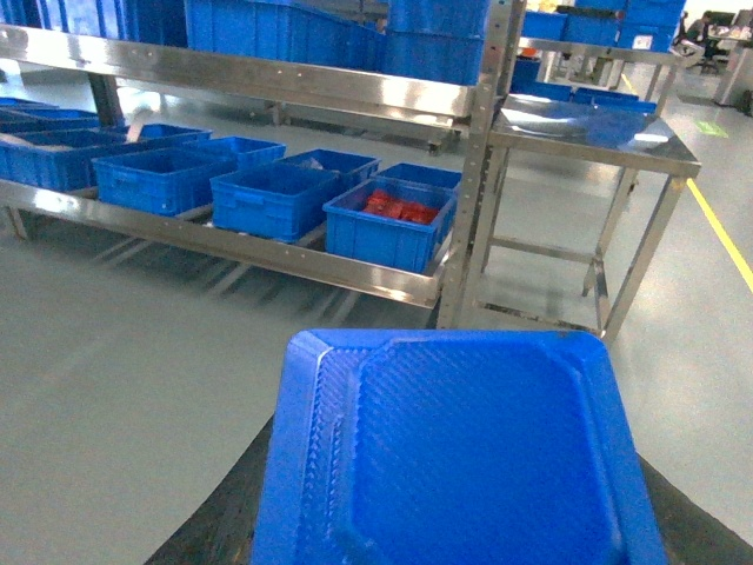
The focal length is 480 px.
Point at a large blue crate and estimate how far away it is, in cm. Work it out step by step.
Position in the image: (427, 447)
Opposite edges: (270, 447), (634, 447)
Apparent span = 634 - 270 = 364 px
Real span ~ 5.0 cm
Distance = focal length * real span / apparent span = 480 * 5.0 / 364 = 6.6 cm
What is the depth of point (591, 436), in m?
0.063
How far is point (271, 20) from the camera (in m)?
1.241
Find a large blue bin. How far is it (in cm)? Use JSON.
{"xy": [284, 30], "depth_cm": 124.0}
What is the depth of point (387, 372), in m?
0.068
